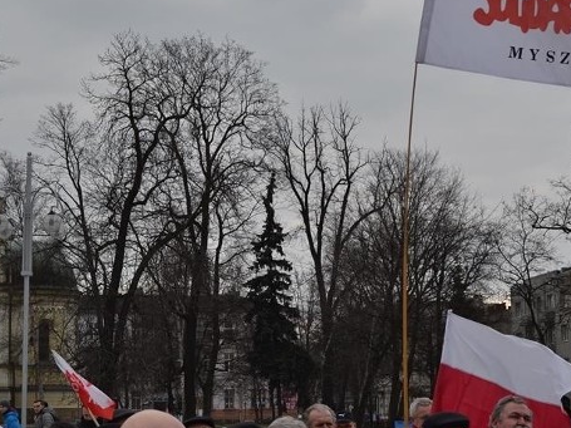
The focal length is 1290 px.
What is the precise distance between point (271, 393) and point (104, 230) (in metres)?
21.6

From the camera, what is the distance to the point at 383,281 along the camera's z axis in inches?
2084

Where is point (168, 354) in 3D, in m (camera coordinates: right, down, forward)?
(-4.80, 5.78, 53.26)

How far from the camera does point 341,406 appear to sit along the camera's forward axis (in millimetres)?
61708

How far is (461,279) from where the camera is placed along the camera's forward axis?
54.2 meters

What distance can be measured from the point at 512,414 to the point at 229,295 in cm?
4098

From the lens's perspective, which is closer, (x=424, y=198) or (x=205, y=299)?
(x=205, y=299)

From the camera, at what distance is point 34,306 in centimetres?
7209

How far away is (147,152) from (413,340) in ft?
49.1

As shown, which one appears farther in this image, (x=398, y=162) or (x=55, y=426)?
(x=398, y=162)

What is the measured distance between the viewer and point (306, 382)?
57.8 meters

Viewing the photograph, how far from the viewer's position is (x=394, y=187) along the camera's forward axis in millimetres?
53086

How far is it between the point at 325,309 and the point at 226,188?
840 cm

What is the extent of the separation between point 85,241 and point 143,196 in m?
2.76

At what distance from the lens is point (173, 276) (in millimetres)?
45653

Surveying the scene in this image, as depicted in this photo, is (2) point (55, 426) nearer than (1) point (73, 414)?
Yes

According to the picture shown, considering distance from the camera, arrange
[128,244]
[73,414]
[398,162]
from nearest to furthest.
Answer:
[128,244] < [398,162] < [73,414]

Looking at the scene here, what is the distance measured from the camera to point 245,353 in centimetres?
6078

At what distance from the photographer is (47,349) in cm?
7860

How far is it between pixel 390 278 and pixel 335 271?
251 centimetres

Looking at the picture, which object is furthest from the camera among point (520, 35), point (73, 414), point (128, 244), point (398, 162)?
point (73, 414)

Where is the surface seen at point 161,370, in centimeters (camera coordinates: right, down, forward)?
(-527, 666, 5496)

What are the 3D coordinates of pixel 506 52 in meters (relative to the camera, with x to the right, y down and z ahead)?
(1.49, -1.09, 8.67)
